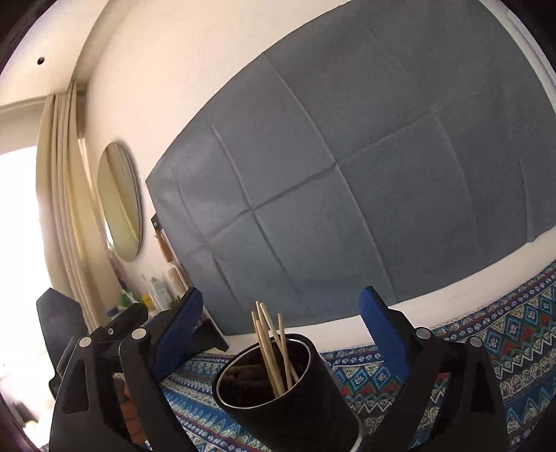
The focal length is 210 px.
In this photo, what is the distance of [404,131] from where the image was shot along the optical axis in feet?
0.936

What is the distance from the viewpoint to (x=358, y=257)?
386 mm

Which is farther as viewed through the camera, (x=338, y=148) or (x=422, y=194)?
(x=338, y=148)

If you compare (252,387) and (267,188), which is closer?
(252,387)

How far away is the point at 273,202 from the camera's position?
0.439 metres

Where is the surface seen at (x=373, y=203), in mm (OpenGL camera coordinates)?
(168, 50, -346)

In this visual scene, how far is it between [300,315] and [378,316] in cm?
43.8

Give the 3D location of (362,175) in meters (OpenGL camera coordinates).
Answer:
(0.148, 0.098, -0.342)

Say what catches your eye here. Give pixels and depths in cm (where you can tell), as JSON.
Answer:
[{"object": "curtain", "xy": [62, 216]}, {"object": "black cylindrical holder", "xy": [288, 399], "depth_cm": 12.1}, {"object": "round mirror", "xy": [120, 201]}, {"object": "blue patterned tablecloth", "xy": [503, 333]}]

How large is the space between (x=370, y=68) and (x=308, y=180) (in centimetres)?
25.3

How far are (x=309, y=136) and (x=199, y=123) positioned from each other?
299 millimetres

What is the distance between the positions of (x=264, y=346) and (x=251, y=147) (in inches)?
14.84

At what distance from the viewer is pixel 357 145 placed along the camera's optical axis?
33.1 centimetres

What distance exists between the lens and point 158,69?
49.2cm

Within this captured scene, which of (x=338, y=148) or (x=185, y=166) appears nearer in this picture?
(x=338, y=148)

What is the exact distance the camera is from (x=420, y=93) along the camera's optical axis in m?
0.246

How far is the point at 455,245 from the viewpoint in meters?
0.288

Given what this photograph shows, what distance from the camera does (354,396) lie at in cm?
22.6
